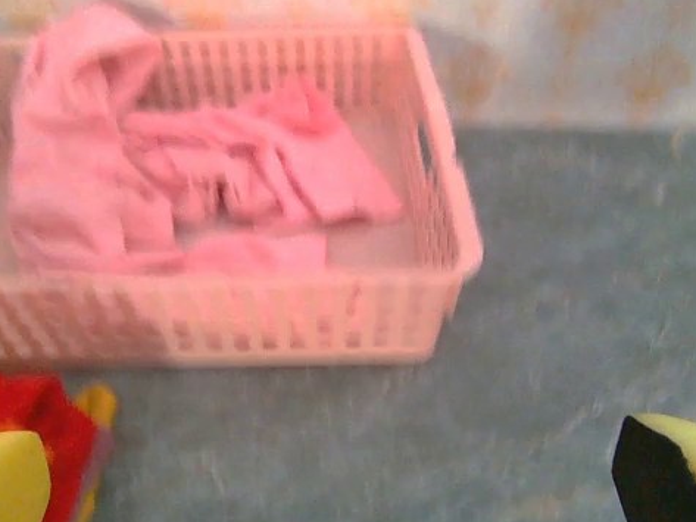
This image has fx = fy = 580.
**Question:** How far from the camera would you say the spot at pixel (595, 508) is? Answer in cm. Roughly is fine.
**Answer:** 28 cm.

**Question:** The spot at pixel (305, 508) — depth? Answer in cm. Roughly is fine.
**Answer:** It's roughly 27 cm from the lens.

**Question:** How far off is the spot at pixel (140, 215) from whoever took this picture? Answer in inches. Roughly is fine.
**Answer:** Somewhere near 14 in.

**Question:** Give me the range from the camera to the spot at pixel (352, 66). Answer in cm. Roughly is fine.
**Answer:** That's 44 cm.

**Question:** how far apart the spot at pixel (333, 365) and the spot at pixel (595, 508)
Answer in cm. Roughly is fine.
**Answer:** Close to 14 cm.

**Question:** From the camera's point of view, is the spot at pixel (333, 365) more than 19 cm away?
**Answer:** Yes

